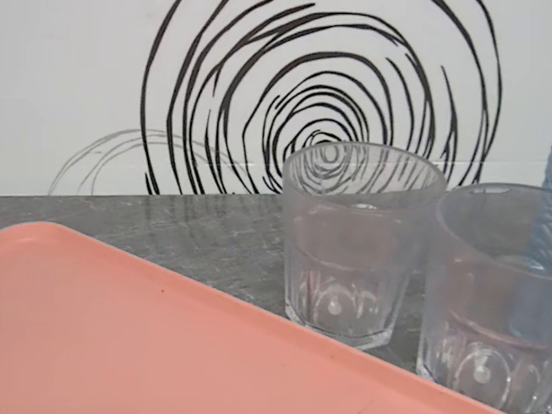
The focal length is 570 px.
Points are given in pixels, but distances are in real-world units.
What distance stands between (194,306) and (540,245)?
19.5cm

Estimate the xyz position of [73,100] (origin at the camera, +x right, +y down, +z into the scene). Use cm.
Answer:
(-18.3, -8.8, 49.3)

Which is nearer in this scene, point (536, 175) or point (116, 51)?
point (116, 51)

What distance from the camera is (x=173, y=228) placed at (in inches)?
17.22

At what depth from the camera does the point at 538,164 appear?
57.5 cm

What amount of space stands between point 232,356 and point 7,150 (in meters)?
0.314

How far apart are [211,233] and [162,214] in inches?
1.92

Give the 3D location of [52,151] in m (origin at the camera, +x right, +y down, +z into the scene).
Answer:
(-0.209, -0.047, 0.505)

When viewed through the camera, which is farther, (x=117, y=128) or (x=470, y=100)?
(x=470, y=100)

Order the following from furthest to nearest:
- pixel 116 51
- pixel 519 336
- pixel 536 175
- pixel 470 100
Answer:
pixel 536 175, pixel 470 100, pixel 116 51, pixel 519 336

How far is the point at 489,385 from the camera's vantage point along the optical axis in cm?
28.9

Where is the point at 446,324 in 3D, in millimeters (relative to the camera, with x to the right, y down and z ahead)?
(80, 55, 291)

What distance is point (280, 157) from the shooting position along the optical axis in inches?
21.21

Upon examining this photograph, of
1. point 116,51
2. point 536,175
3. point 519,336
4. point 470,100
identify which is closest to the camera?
point 519,336

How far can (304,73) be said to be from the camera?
515mm

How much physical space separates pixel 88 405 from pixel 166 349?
0.057m

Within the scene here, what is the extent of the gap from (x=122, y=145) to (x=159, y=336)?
234mm

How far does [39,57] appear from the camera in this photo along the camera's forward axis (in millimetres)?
476

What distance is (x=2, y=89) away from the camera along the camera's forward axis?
48.0 centimetres

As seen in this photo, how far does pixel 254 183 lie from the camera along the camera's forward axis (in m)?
0.543

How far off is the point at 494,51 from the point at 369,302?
0.978 ft

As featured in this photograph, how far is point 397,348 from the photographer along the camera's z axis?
1.115 feet
